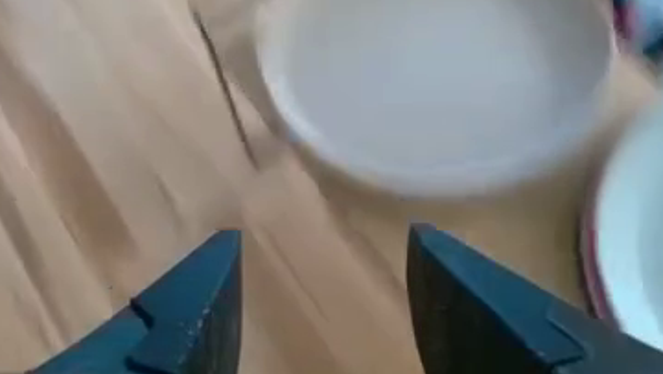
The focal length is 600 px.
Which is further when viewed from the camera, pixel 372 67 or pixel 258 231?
pixel 258 231

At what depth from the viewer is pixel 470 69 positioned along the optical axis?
0.329 metres

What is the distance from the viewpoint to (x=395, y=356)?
1.461 feet

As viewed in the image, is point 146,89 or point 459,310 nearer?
point 459,310

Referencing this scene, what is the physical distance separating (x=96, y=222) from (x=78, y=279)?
0.157 ft

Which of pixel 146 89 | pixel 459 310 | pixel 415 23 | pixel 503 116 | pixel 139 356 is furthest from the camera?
pixel 146 89

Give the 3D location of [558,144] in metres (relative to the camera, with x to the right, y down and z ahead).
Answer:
(0.105, -0.020, 0.289)

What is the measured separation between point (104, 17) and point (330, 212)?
0.293 metres

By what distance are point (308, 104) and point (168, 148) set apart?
217 mm

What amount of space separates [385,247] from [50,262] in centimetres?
26.8

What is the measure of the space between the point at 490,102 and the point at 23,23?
1.520 feet

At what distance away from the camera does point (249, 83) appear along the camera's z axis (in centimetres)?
52.6

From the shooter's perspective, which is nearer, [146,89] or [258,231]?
[258,231]

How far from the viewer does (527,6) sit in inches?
13.33

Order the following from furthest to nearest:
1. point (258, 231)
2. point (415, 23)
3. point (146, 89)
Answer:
point (146, 89)
point (258, 231)
point (415, 23)

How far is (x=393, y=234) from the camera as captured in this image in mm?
477

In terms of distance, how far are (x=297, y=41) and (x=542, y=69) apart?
13.4cm

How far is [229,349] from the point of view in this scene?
0.089m

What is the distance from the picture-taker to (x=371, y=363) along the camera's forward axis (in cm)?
44.4

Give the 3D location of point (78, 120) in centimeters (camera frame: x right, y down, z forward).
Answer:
(-22.6, -5.9, 51.2)

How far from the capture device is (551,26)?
326 millimetres

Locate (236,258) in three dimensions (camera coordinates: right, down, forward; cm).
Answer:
(-1.5, 1.1, 9.1)

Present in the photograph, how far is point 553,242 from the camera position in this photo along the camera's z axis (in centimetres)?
47.6
